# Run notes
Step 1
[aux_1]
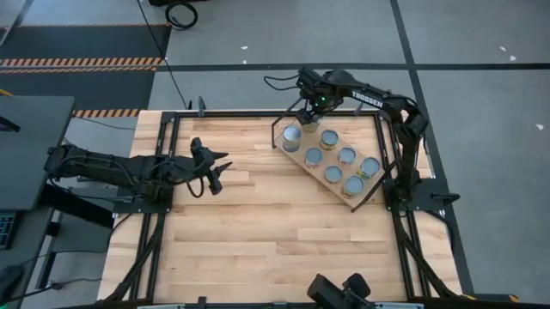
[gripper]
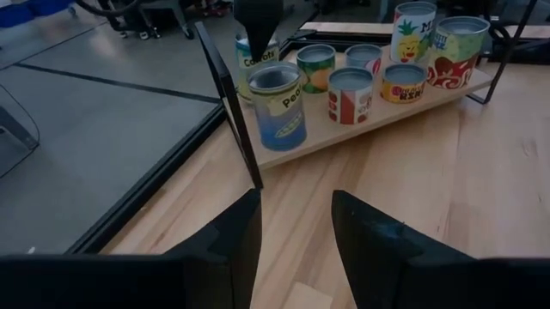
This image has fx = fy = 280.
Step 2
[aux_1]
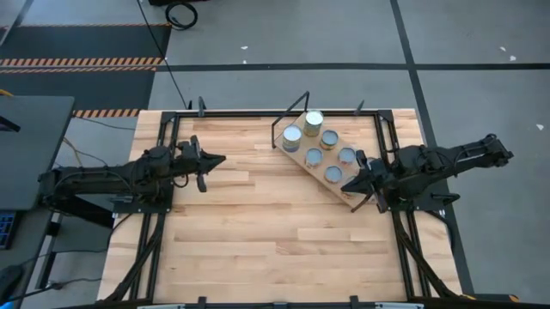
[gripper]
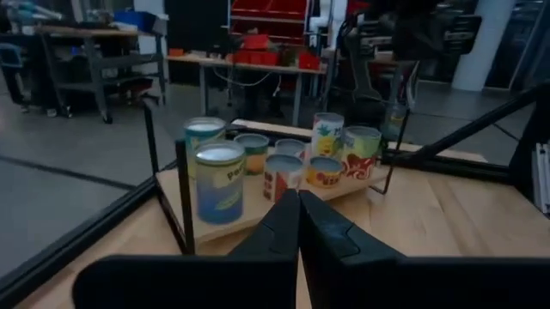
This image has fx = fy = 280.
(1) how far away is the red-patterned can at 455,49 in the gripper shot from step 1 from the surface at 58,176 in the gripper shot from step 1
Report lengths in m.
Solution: I'd say 2.26 meters.
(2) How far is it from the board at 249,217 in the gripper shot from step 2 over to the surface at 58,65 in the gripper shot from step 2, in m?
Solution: ~3.89 meters
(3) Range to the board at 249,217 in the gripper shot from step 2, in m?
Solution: About 0.40 meters from the camera.
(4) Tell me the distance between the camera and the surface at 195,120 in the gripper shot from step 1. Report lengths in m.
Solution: About 2.07 meters from the camera.
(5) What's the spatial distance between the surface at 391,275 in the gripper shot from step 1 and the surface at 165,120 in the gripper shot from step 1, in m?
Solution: Somewhere around 2.27 meters.
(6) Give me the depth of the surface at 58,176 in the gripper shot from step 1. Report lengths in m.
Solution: It's 1.84 meters away.
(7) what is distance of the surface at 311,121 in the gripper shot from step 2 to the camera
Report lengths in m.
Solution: 3.35 meters.
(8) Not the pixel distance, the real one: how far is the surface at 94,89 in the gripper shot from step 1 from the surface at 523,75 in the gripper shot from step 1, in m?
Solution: It comes to 3.19 meters.
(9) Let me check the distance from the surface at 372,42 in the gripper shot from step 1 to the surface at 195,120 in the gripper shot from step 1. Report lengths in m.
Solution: About 1.64 meters, straight-line.
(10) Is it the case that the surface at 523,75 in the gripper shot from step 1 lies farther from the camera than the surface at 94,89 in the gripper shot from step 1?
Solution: no
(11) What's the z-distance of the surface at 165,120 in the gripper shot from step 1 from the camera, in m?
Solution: It's about 2.14 meters away.
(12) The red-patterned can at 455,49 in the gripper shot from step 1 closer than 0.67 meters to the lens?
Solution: yes
